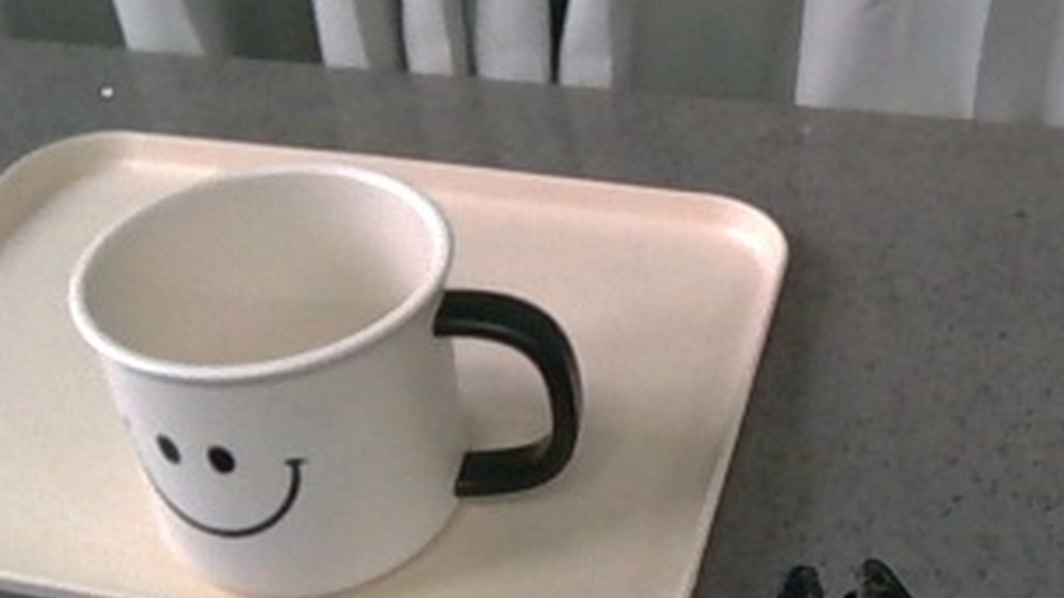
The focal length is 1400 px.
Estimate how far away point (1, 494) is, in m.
0.412
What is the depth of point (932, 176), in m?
0.566
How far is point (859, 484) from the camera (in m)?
0.417
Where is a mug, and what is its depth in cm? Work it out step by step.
Location: (271, 319)
Opposite edges: (254, 173), (415, 549)
Apparent span = √((415 - 254)² + (549 - 173)²) = 409 px
Real span ≈ 11.6 cm
Distance from the camera = focal length × real span / apparent span = 1400 × 11.6 / 409 = 39.7 cm
